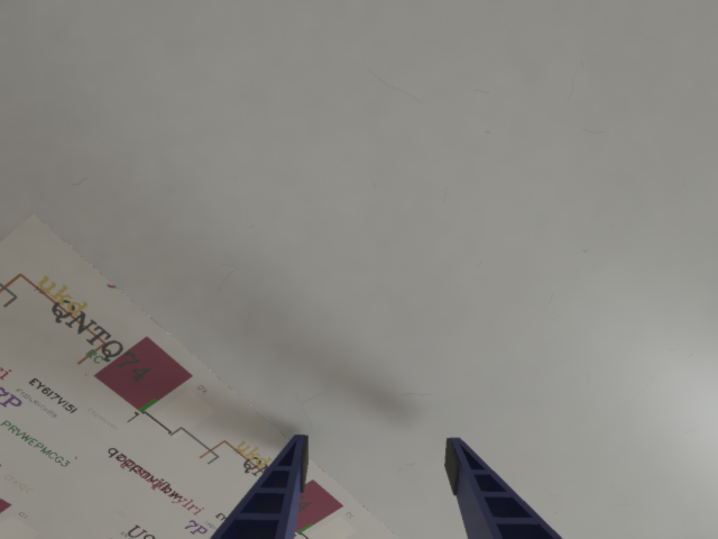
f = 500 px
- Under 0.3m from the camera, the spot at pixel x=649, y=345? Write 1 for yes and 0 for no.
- 1
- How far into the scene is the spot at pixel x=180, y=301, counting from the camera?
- Roughly 0.148m.
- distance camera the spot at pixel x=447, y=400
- The spot at pixel x=447, y=400 sits about 0.178m away.
